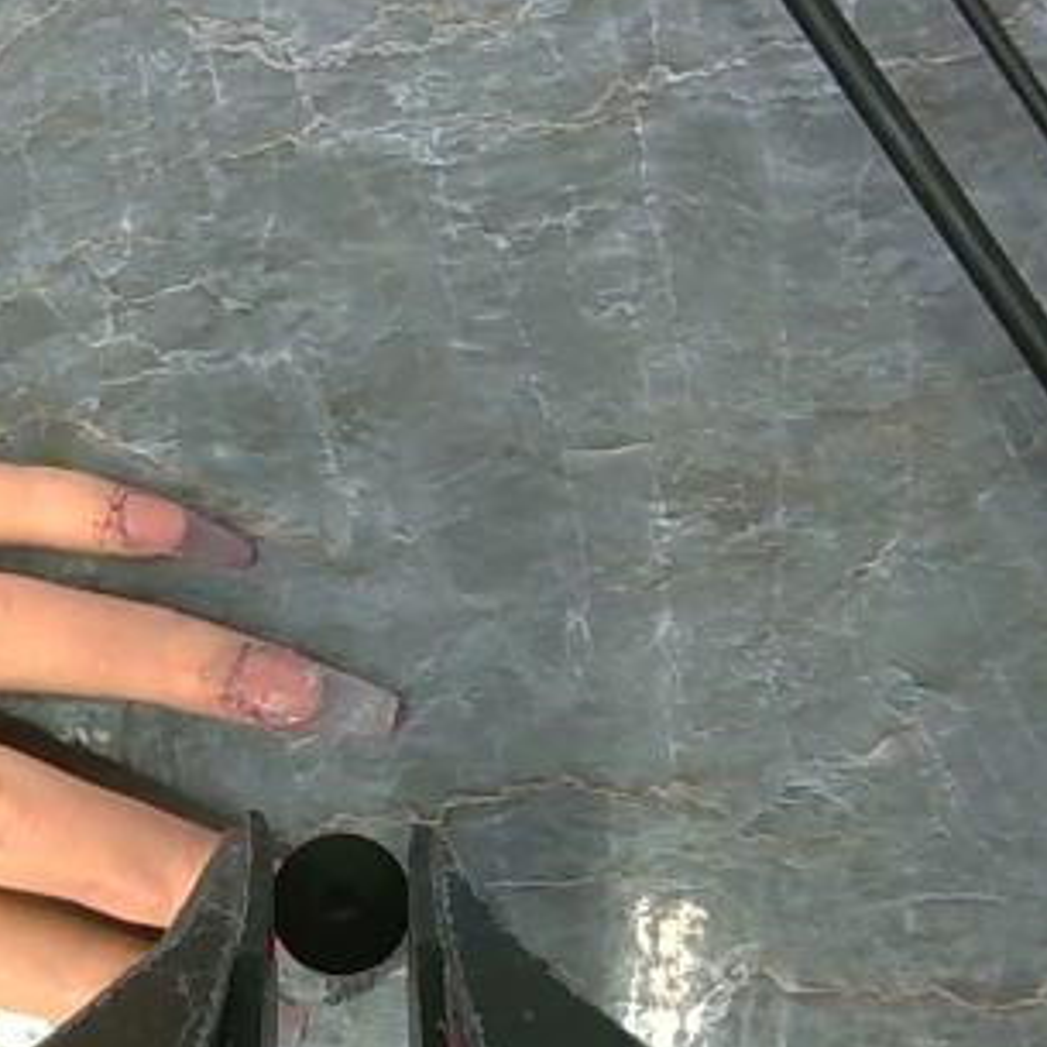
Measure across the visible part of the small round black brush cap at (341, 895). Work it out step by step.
True size: about 1.4 cm
Edges: (341, 835), (341, 976)
Size in the image = 976 - 835 = 141 px
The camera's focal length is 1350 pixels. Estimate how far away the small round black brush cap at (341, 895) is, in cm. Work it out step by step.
Depth = focal length * true size / size in the image = 1350 * 1.4 / 141 = 13.4 cm
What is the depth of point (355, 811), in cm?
19.3
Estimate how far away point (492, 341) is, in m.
0.20
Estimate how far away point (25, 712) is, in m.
0.20
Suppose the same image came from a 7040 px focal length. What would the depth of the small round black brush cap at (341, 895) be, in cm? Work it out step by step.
Depth = focal length * true size / size in the image = 7040 * 1.4 / 141 = 69.9 cm
